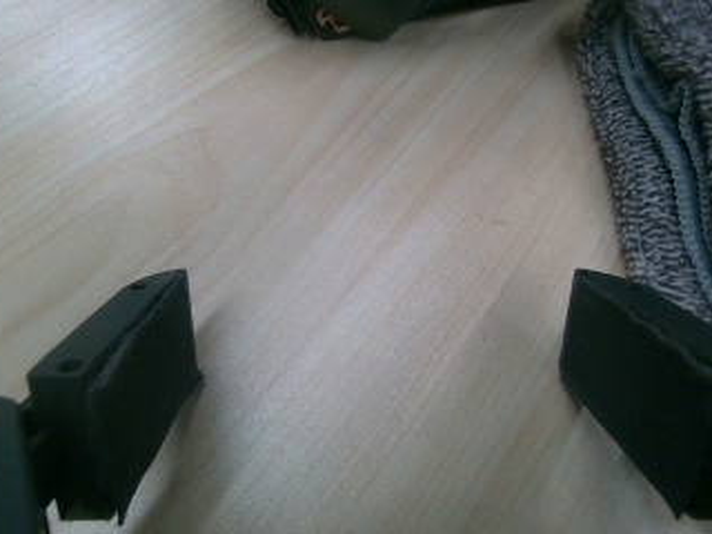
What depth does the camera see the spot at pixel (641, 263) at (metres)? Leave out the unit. 0.111
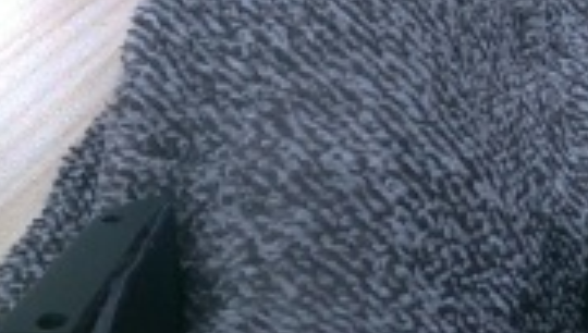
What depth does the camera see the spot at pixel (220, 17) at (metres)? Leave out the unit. 0.115
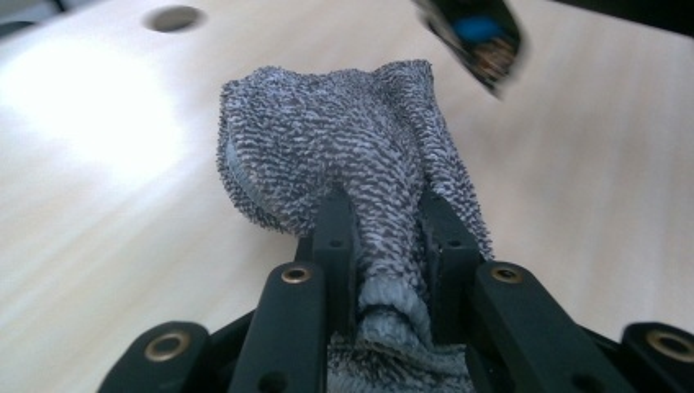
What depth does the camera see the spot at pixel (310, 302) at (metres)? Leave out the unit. 0.060
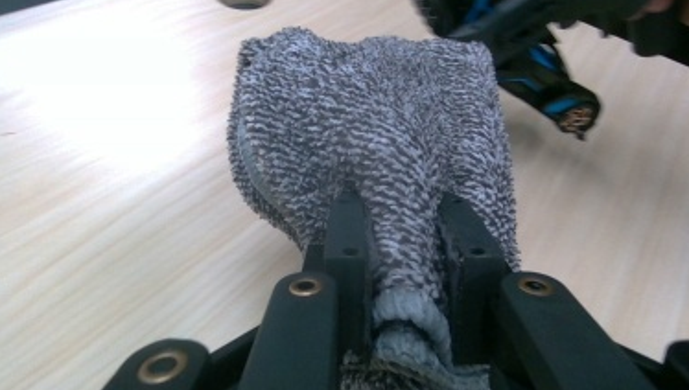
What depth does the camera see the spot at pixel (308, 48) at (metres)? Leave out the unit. 0.128
